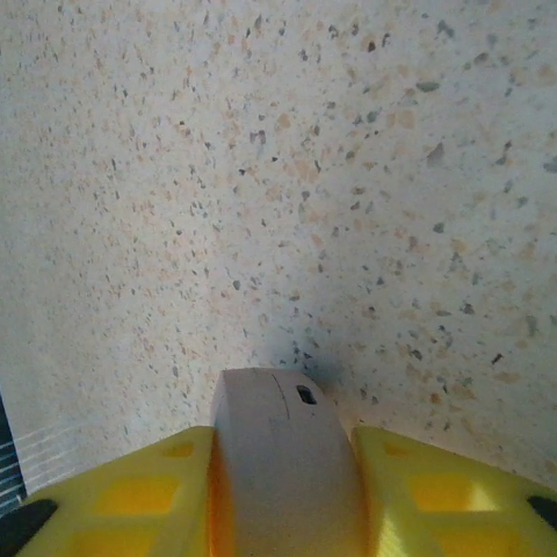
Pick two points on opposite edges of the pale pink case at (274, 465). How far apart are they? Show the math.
Real span ≈ 2.3 cm
Edges: (227, 474), (352, 452)
Span in pixels = √((352 - 227)² + (474 - 452)²) = 127 px
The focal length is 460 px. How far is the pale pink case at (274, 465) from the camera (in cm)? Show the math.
Distance from the camera = focal length · real span / span in pixels = 460 · 2.3 / 127 = 8.3 cm
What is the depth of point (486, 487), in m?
0.066
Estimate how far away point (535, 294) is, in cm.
7.4
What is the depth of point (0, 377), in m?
0.528
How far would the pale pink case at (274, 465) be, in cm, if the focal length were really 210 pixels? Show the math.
Distance from the camera = focal length · real span / span in pixels = 210 · 2.3 / 127 = 3.8 cm
